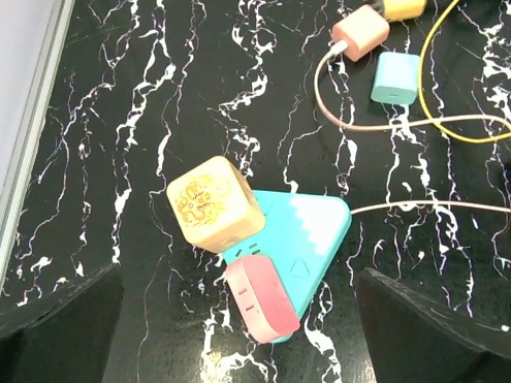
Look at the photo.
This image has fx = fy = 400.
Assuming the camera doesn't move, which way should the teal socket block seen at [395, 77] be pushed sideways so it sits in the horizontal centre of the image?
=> Left
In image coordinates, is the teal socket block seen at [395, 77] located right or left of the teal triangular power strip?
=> Right
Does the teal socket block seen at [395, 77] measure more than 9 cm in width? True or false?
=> False
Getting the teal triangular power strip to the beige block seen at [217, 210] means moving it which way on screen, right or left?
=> Left
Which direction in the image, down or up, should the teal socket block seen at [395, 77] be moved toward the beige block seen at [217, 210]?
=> Down
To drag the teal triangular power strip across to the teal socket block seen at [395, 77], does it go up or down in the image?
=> Up
